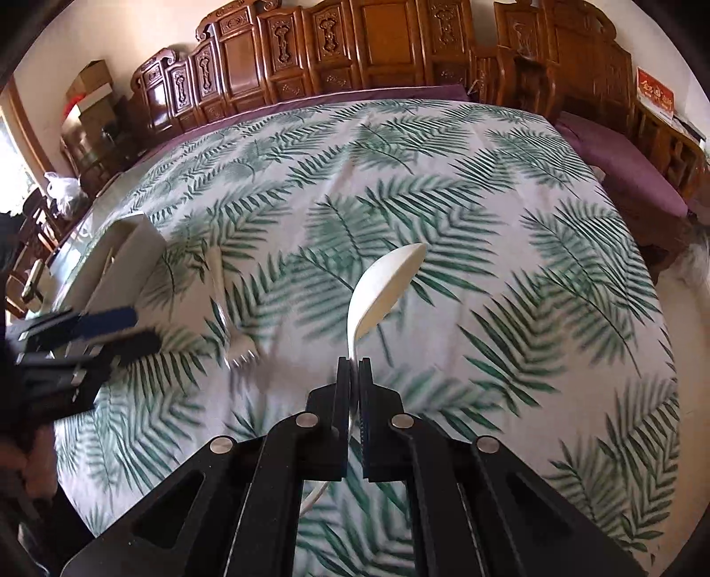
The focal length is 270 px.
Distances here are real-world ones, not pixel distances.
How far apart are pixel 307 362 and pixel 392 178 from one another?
208 millimetres

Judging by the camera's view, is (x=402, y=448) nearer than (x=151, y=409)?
Yes

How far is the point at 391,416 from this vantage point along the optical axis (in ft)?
0.274

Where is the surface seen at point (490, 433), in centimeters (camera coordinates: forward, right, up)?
(12.8, 7.8, -7.6)

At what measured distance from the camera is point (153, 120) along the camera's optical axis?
1116 mm

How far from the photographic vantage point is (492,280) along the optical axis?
0.599 feet

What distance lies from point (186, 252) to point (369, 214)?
0.206m

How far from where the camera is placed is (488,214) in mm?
220

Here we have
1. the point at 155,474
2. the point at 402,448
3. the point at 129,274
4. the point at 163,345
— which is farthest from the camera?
the point at 129,274

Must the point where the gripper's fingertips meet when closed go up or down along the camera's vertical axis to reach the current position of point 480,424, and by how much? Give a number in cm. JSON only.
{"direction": "down", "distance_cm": 3.5}

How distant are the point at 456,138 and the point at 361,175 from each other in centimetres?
15.9

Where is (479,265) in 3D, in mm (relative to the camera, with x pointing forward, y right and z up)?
(192, 96, 26)

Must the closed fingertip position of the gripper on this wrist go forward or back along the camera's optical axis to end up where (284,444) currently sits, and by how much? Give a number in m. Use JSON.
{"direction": "back", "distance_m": 0.063}

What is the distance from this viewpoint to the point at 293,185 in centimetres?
29.3

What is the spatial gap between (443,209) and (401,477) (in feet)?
0.730

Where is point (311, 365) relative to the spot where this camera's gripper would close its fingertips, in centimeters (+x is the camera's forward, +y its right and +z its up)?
(4.1, -2.8, -0.6)

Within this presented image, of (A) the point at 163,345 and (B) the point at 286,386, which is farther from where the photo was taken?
(A) the point at 163,345

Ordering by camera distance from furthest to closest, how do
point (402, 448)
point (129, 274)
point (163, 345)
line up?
1. point (129, 274)
2. point (163, 345)
3. point (402, 448)

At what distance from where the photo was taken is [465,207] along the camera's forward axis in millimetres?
228

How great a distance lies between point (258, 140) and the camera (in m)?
0.418

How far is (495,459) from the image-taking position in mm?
58

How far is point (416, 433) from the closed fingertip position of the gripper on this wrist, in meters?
0.060

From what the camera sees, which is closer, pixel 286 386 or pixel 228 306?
pixel 286 386

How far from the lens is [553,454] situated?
11.0 cm

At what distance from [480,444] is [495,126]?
45.6 cm

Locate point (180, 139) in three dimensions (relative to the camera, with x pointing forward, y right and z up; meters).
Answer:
(1.064, -0.933, 0.864)

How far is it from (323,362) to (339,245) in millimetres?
101
